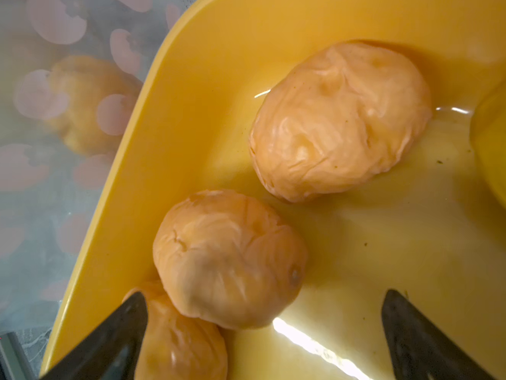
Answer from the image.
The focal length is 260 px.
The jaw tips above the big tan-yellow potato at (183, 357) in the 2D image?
Yes.
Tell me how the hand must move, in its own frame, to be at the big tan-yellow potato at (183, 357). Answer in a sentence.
The TCP reaches the big tan-yellow potato at (183, 357) after a tool-frame translation of 4.1 cm to the left, 4.7 cm down and 0.9 cm forward.
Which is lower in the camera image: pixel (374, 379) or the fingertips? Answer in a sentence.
In the camera image, pixel (374, 379) appears lower than the fingertips.
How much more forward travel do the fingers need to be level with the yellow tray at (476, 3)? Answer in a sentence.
In the gripper's forward direction, the gap from the tips to the yellow tray at (476, 3) measures 3.4 cm.
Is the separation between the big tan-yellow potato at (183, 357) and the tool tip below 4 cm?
No.
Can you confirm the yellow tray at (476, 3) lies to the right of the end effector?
Yes.
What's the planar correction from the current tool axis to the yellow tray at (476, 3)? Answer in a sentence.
Aligning the claw with the yellow tray at (476, 3) in the tool frame takes 6.8 cm to the right and 9.3 cm up.
